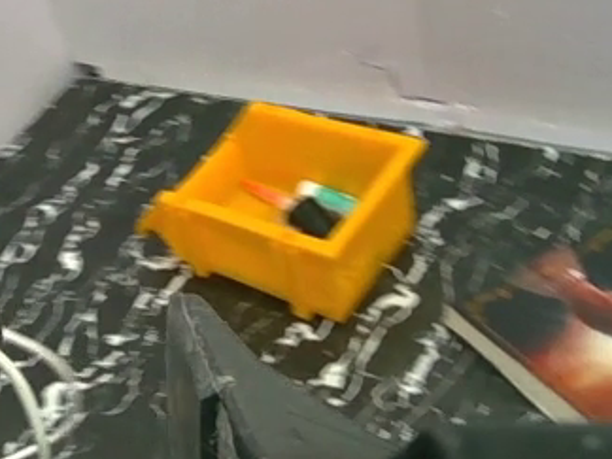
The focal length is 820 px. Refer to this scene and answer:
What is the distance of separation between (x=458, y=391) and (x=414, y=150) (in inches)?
6.15

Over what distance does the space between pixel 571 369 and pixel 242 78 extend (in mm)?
417

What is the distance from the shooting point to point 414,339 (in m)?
0.55

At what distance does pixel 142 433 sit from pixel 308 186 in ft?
0.74

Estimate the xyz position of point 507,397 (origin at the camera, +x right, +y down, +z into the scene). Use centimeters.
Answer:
(11.2, 9.7, 51.4)

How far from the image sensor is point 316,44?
29.04 inches

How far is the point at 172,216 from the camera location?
0.58 m

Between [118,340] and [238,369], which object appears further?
[118,340]

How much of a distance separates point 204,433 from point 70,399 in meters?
0.49

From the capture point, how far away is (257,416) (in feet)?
0.29

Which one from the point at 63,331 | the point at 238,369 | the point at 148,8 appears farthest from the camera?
the point at 148,8

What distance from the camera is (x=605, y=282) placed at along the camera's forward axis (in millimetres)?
556

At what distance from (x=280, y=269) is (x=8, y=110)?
0.42 meters

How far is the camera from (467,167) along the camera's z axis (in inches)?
26.33

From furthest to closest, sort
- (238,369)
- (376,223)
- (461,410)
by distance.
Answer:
(376,223), (461,410), (238,369)

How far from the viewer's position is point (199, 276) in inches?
24.31

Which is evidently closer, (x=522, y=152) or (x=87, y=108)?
(x=522, y=152)

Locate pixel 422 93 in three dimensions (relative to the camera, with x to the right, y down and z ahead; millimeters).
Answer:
(92, -115, 725)

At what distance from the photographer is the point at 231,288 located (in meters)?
0.61

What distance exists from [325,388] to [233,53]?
37.6 cm

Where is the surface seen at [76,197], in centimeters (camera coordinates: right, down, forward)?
(-20.6, -2.9, 71.2)

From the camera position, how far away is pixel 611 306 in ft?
1.78

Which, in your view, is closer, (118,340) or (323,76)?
(118,340)
